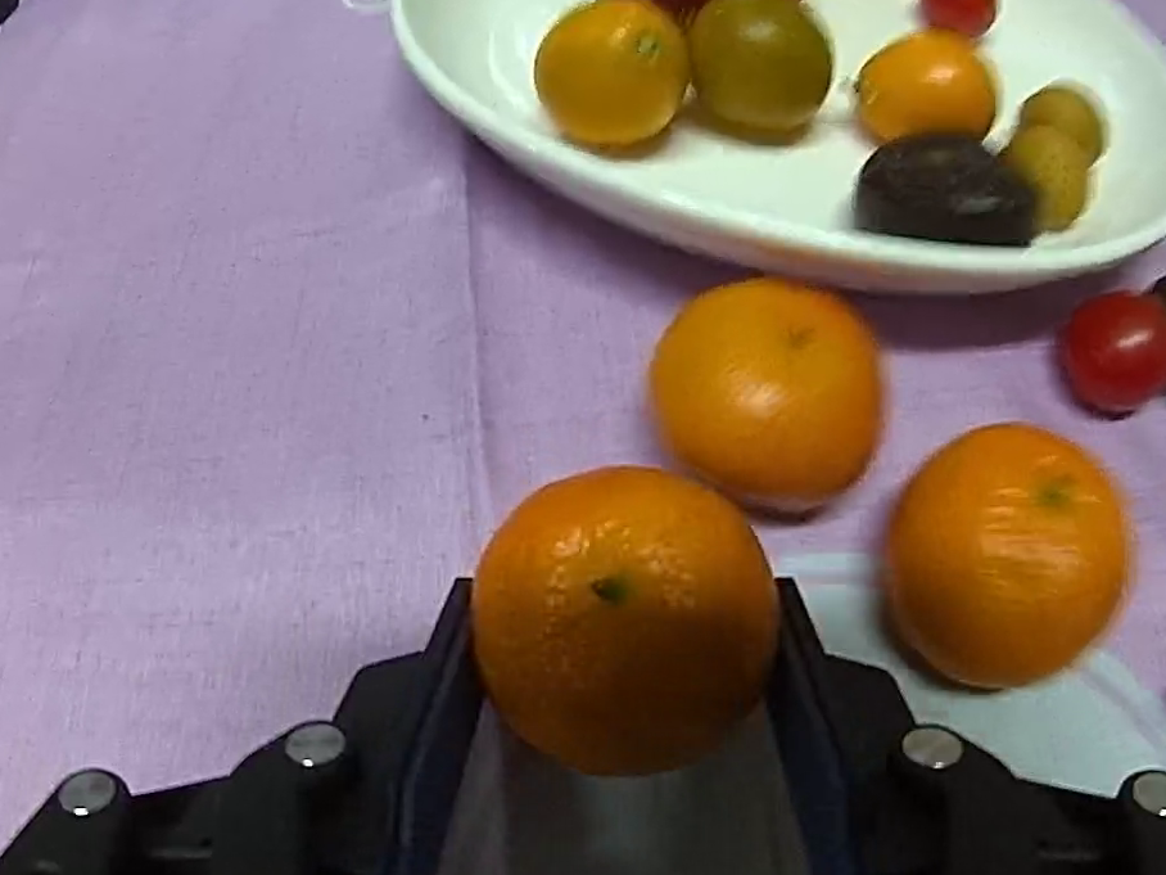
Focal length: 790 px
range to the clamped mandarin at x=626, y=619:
3.7 in.
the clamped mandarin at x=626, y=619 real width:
1.6 in.
